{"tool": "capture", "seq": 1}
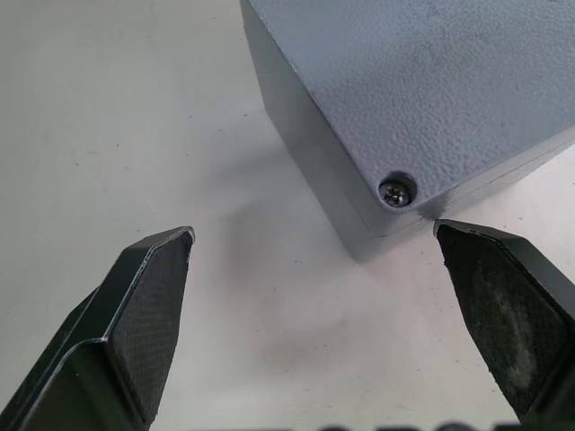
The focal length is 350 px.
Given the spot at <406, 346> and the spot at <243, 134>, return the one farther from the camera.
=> the spot at <243, 134>
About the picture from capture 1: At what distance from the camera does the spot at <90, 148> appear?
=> 15.0 cm
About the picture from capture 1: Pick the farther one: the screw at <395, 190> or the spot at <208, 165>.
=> the spot at <208, 165>
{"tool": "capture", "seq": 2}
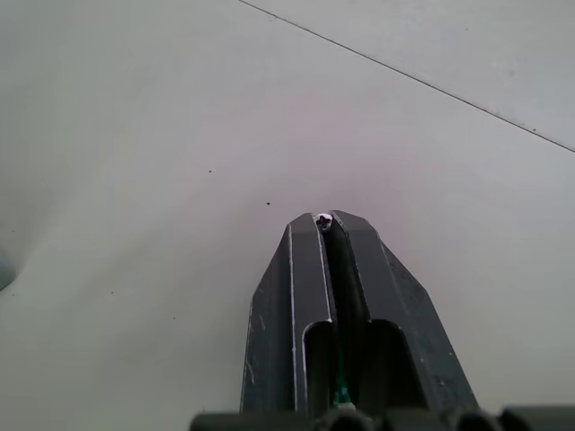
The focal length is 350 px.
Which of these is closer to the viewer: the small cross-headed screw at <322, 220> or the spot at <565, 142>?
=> the small cross-headed screw at <322, 220>
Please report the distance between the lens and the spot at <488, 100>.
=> 15.0 cm
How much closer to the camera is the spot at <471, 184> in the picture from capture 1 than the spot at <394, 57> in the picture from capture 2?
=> 8.4 cm
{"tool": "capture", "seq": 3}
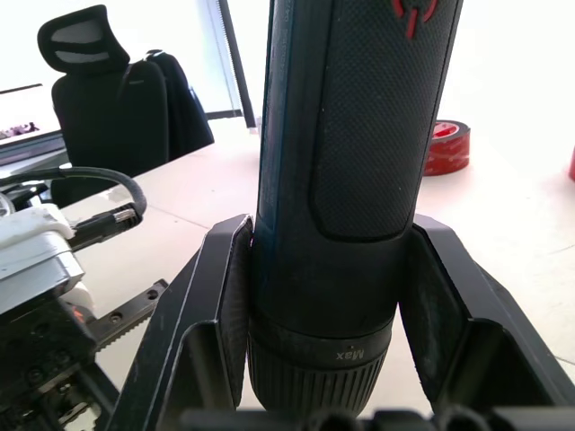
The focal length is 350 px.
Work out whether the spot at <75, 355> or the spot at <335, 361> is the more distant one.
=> the spot at <75, 355>
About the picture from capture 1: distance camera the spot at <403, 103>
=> 8.0 cm
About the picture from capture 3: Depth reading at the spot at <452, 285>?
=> 6.2 cm
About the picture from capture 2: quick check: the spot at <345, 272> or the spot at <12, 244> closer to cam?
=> the spot at <345, 272>
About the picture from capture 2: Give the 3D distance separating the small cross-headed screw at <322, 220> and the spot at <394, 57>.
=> 11.9 cm
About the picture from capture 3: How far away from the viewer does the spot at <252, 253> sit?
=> 8.6 cm
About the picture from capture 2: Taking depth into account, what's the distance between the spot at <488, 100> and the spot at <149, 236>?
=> 14.8 cm
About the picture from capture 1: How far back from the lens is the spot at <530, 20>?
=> 8.6 cm
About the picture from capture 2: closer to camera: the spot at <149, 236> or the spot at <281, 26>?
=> the spot at <149, 236>
